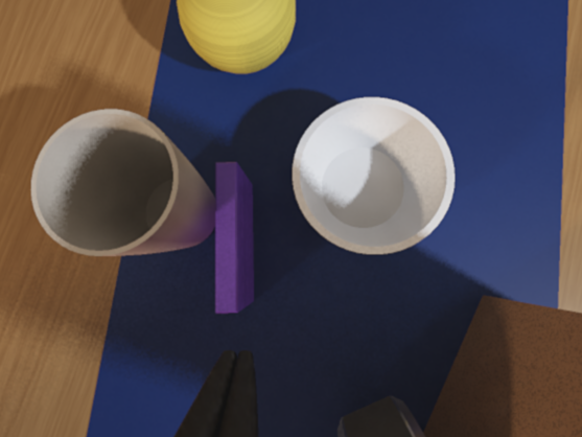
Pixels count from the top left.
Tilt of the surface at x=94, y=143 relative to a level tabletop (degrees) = 87
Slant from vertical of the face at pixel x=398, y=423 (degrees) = 19
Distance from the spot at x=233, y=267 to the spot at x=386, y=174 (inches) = 4.3
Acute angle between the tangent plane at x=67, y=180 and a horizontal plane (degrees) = 87
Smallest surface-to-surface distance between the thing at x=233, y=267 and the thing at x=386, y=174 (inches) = 1.1
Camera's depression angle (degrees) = 82
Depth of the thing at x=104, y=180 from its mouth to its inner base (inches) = 3.2
